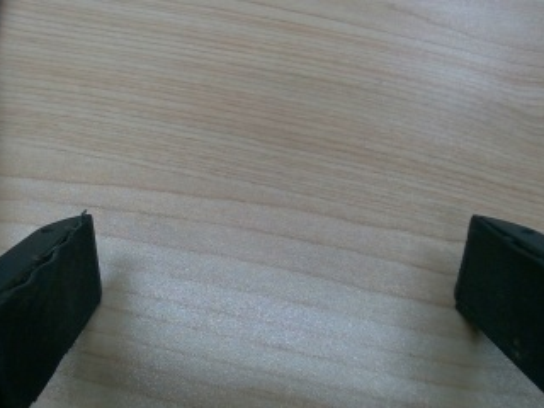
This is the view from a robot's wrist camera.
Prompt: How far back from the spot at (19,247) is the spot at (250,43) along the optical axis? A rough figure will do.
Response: Just about 76mm.

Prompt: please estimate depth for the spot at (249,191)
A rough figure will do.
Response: The camera is 112mm from the spot at (249,191).

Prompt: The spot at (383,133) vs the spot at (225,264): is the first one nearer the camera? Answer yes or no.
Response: No.

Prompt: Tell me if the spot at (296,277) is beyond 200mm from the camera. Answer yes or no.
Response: No.

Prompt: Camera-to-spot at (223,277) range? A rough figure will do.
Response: Depth: 100mm.

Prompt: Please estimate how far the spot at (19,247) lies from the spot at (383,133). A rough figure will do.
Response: Somewhere around 107mm.

